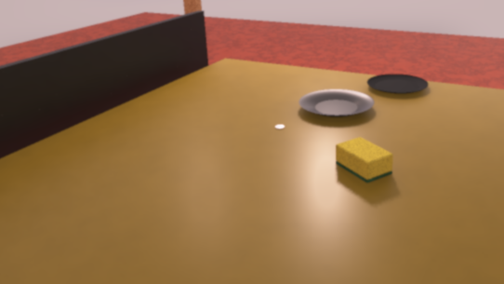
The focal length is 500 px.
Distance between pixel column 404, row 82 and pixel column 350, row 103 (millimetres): 226 millimeters
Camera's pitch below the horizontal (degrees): 25 deg
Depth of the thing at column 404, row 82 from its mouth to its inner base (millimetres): 9 millimeters
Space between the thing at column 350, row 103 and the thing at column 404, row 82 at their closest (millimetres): 60 millimeters
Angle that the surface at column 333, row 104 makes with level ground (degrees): 0 deg
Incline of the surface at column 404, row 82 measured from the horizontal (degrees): 2 deg
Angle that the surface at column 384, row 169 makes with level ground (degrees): 89 deg
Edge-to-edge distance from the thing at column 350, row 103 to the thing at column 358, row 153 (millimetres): 164 millimeters
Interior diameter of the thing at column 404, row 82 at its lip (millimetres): 156 millimeters
